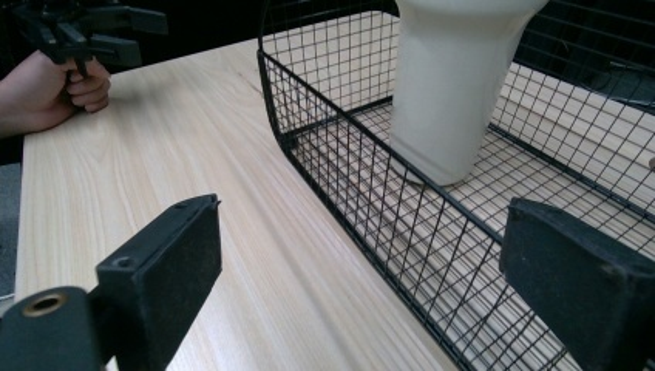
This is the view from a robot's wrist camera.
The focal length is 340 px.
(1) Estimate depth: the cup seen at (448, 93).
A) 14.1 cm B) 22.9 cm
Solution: B
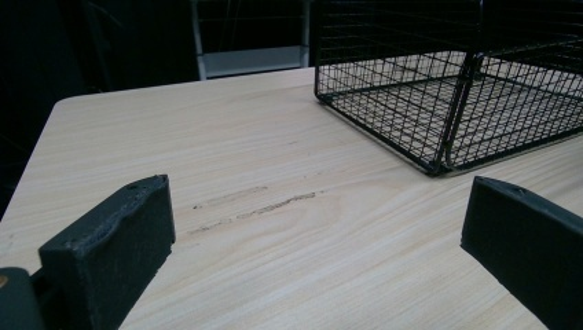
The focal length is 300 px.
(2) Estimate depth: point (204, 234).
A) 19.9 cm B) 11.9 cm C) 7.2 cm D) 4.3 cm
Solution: A
